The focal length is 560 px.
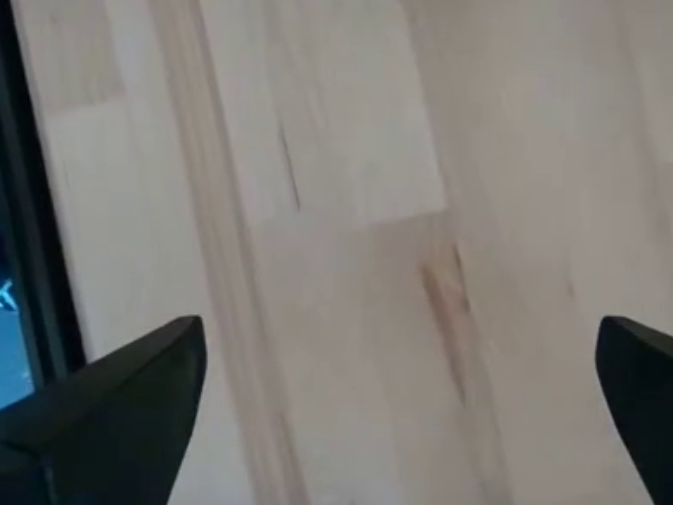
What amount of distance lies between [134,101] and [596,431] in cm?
26.8

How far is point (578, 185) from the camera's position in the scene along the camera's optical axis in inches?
9.85

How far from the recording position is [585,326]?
0.251 metres

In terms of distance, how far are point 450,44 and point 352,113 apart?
0.055 meters

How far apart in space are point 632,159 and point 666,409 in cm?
19.1

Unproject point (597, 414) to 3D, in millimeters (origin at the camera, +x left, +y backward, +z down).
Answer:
(-119, -250, 73)

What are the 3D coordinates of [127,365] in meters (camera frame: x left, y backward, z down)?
(0.030, -0.081, 0.016)

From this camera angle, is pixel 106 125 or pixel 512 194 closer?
pixel 512 194

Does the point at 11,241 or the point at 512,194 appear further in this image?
the point at 11,241

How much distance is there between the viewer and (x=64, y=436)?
62mm

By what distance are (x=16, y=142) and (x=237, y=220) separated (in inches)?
4.65

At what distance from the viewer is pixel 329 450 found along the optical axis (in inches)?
10.52

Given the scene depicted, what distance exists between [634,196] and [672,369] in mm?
187

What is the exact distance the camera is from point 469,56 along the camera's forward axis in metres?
0.256

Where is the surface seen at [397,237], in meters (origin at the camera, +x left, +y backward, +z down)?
(-0.028, -0.261, -0.007)

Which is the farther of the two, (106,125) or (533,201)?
(106,125)

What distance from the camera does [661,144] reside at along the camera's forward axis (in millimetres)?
245

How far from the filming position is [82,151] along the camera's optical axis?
0.927 ft

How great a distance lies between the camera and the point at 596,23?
248mm

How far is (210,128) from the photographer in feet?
0.896

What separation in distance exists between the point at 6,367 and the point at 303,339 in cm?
110.8
